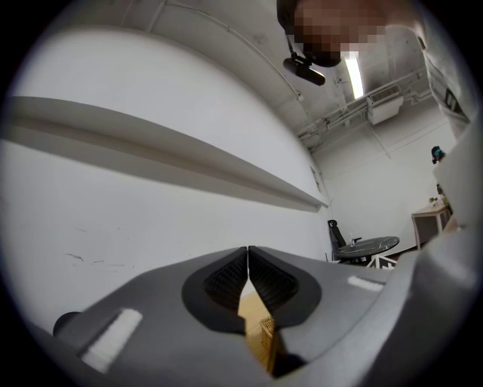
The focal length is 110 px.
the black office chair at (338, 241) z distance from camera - 1701 mm
